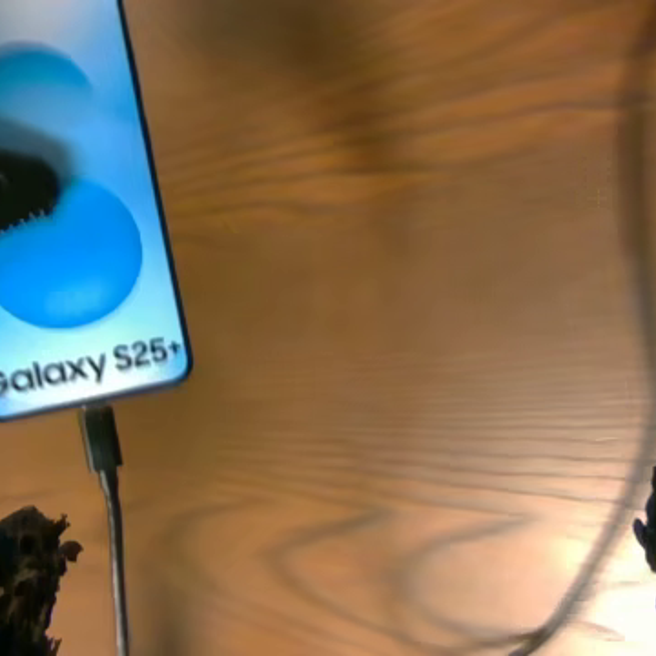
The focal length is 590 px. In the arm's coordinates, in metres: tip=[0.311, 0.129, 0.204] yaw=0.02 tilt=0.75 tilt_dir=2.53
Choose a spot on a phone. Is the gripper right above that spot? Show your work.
Phone: at (19, 64)
Spot straight below the gripper: (614, 399)
Offset right in the picture ≈ -0.149 m
Offset up in the picture ≈ 0.122 m
Picture right, in the arm's axes = (cos(yaw), sin(yaw)) = (cos(0.02), sin(0.02)) = (1.000, 0.020)
Picture up, in the arm's axes = (-sin(yaw), cos(yaw)) = (-0.020, 1.000)
Move = offset right × picture right + offset up × picture up = -0.149 × (1.000, 0.020) + 0.122 × (-0.020, 1.000) = (-0.151, 0.119) m
Goal = tip + move = (0.311, 0.129) + (-0.151, 0.119) = (0.160, 0.248) m
Length of the move = √((-0.151)² + 0.119²) = 0.192 m
Lined up (within 0.02 m)? 0.192 ≥ 0.02, so no
